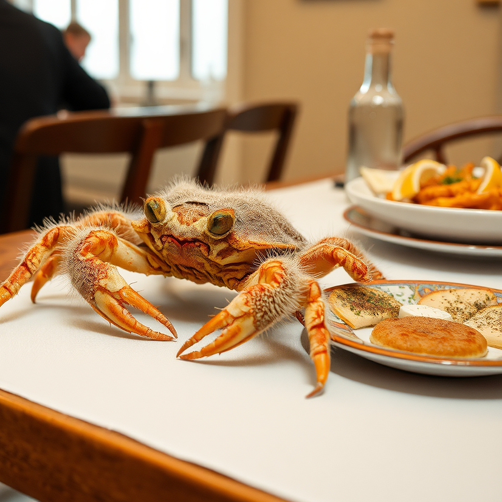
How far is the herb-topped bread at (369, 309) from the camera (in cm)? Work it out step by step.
Edge pixels: (332, 311), (396, 299)
Real size ≈ 4.7 cm
Size in the image = √((396 - 332)² + (311 - 299)²) = 65 px
Focal length ≈ 630 px
Depth = focal length · real size / size in the image = 630 · 4.7 / 65 = 45.6 cm
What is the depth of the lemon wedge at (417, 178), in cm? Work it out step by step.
Edge pixels: (393, 199), (439, 162)
Real size ≈ 8.0 cm
Size in the image = √((439 - 393)² + (199 - 162)²) = 59 px
Depth = focal length · real size / size in the image = 630 · 8.0 / 59 = 85.4 cm
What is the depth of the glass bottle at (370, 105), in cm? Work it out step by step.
Edge pixels: (380, 28), (373, 168)
Real size ≈ 24.5 cm
Size in the image = √((380 - 373)² + (168 - 28)²) = 140 px
Depth = focal length · real size / size in the image = 630 · 24.5 / 140 = 110.2 cm
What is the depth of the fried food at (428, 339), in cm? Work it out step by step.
Edge pixels: (374, 328), (487, 344)
Real size ≈ 6.9 cm
Size in the image = √((487 - 374)² + (344 - 328)²) = 114 px
Depth = focal length · real size / size in the image = 630 · 6.9 / 114 = 38.1 cm
